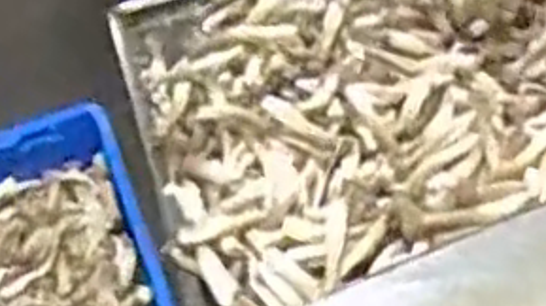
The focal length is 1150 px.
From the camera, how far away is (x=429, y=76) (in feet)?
4.494

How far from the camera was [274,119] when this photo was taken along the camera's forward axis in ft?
4.489

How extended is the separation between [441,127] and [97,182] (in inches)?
19.53

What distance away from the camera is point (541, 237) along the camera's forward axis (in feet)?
3.293

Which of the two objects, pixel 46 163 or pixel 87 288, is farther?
pixel 46 163

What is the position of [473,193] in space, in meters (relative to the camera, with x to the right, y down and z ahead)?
(0.202, 0.041, 1.147)

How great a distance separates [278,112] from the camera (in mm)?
1376

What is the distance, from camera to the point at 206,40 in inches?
62.32

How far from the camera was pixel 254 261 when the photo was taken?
1221mm

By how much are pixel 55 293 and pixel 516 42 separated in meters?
0.654

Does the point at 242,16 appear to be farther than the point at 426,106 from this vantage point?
Yes

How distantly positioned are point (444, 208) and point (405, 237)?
0.050 meters

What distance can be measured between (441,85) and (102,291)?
49.3 cm

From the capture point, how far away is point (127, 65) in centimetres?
163.4

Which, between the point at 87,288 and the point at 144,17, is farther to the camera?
the point at 144,17

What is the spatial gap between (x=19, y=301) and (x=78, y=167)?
227 millimetres

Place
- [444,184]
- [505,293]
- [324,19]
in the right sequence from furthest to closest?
1. [324,19]
2. [444,184]
3. [505,293]

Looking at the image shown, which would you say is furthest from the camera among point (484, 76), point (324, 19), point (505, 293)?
point (324, 19)

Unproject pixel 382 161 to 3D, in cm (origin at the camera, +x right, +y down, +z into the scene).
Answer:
(12.7, 1.0, 132.0)

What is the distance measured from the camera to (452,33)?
55.19 inches

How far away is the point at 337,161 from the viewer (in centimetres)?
133.9

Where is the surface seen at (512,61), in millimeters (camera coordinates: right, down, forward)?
(293, -112, 1379)

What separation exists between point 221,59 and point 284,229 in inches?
14.41
